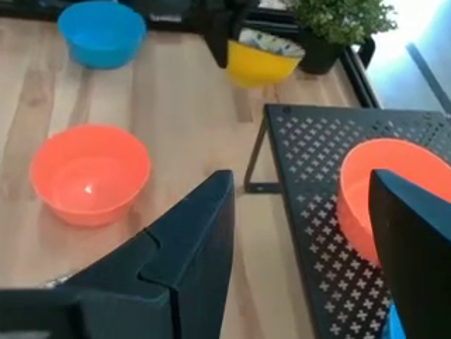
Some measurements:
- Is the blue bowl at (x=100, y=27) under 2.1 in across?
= No.
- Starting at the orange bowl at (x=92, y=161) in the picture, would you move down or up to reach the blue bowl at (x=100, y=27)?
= up
